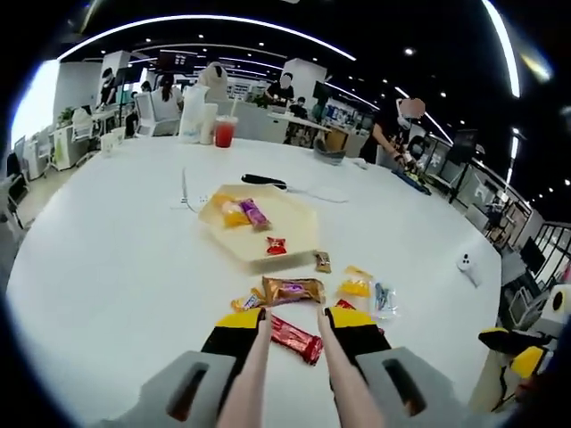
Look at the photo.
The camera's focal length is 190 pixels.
| camera proximity pixel [411, 164] vs pixel [288, 102] | pixel [411, 164] |
| camera proximity pixel [164, 255] vs pixel [384, 78] | pixel [164, 255] |
| camera proximity pixel [178, 103] vs pixel [207, 306] | pixel [207, 306] |
| pixel [207, 306] / pixel [288, 102] distance | 421 cm |
| distance from camera to pixel [302, 139] | 407 cm |
